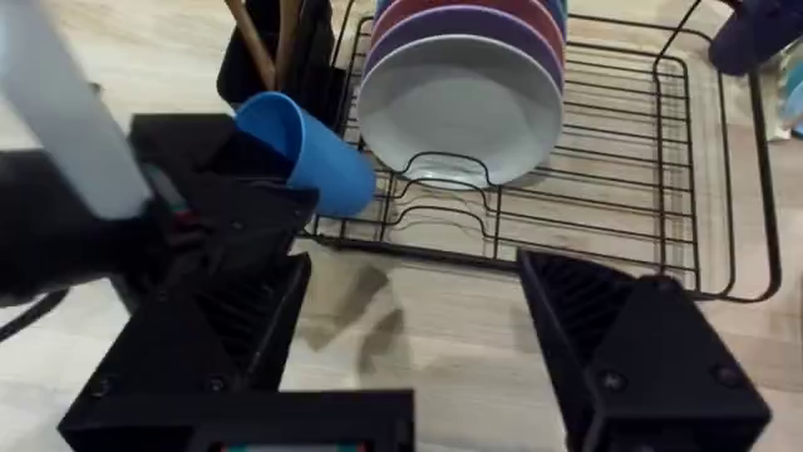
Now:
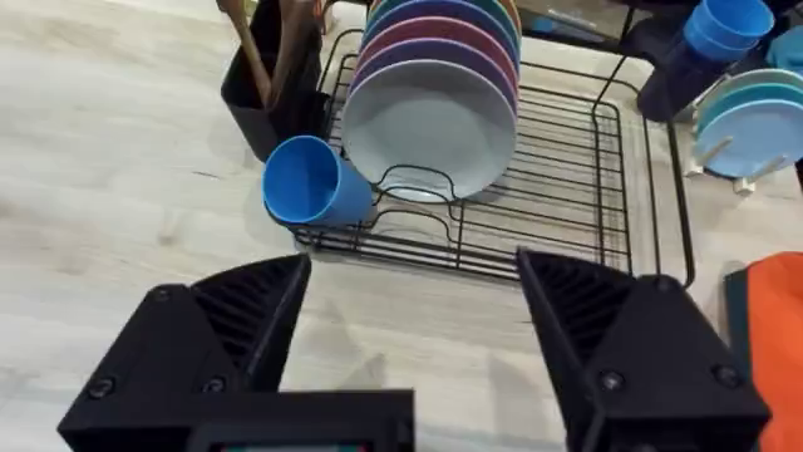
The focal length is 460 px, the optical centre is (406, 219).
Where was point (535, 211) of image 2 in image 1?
[583, 196]
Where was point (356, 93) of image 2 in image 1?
[373, 73]
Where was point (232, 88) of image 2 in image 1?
[227, 78]
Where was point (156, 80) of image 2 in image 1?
[157, 63]
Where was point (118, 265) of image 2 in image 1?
hidden
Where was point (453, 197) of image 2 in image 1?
[489, 185]
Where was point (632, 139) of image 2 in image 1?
[703, 101]
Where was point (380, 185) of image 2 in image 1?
[406, 173]
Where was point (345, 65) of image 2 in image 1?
[362, 31]
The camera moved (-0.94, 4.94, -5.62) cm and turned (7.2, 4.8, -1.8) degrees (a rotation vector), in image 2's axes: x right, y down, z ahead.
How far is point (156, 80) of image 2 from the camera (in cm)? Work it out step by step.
In image 1: (157, 63)
Lens distortion: small
Without the rotation = (157, 63) rotated by (-7.2, -4.8, 1.8) degrees = (119, 111)
Disparity in x = 119 - 156 = -37 px
Pixels from centre = 119 - 406 = -287 px
Depth = (focal length · move right - pixels from centre · move ahead) / disparity = (460 · (-0.94) - (-287) · (-5.62)) / (-37) = (-432.4 - 1612.94) / (-37) = -2045.34 / (-37) = 55.3 cm
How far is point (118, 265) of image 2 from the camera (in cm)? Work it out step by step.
In image 1: hidden, so can't triangulate
Depth ≈ 45.8 cm
